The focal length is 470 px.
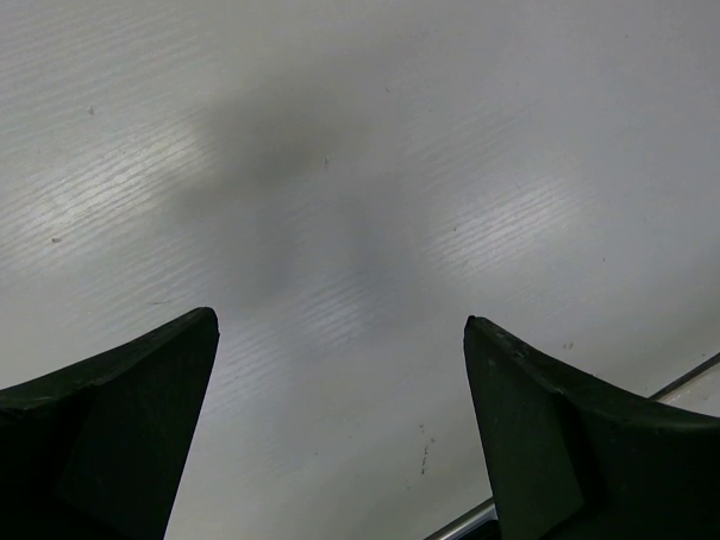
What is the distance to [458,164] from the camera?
0.893 feet

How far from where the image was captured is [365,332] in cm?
28.2

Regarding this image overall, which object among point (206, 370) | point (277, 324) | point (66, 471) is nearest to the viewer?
point (66, 471)

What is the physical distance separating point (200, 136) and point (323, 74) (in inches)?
2.76

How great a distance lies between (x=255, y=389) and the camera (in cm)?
27.2

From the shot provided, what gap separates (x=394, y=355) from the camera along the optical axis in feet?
0.96

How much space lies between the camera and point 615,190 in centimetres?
30.6

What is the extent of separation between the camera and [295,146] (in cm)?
24.5

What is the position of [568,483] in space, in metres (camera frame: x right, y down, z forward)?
(0.034, 0.035, 0.076)

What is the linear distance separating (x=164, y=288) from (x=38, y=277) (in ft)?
0.19

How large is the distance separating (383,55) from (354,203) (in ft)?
0.26

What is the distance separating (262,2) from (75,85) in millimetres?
96

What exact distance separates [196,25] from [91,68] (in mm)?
52

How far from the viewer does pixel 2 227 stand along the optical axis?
0.22 m

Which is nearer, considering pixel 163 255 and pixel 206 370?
pixel 206 370

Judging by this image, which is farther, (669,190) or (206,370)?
(669,190)

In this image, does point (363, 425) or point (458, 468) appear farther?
point (458, 468)

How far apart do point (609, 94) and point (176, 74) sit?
0.825 feet

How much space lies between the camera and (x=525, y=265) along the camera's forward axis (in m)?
0.30

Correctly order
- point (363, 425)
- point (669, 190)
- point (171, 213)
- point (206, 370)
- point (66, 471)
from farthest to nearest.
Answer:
1. point (669, 190)
2. point (363, 425)
3. point (171, 213)
4. point (206, 370)
5. point (66, 471)

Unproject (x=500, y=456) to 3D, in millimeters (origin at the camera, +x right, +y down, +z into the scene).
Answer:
(34, 45, 112)

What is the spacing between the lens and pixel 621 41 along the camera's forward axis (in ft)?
0.92

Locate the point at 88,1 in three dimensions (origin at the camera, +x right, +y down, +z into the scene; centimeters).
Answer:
(-12.1, -12.0, 20.6)
